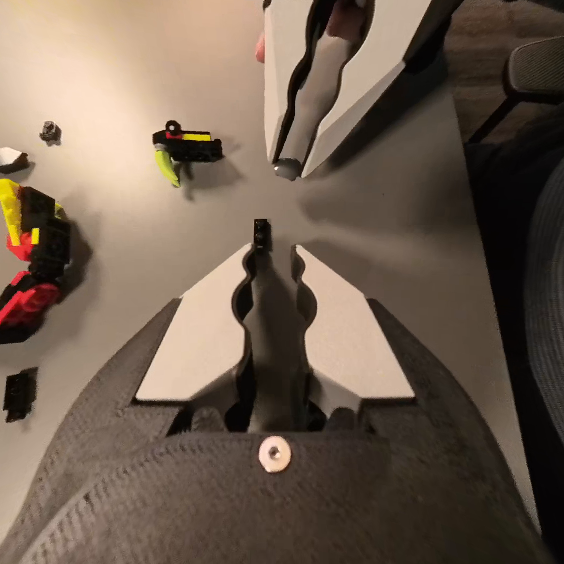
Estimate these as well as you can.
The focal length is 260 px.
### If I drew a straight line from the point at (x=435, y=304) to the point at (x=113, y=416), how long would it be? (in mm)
154 mm

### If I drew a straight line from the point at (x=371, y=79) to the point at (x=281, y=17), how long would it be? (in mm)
48 mm

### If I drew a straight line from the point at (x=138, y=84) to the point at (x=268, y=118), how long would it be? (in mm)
120 mm

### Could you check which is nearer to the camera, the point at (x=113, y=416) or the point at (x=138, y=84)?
the point at (x=113, y=416)

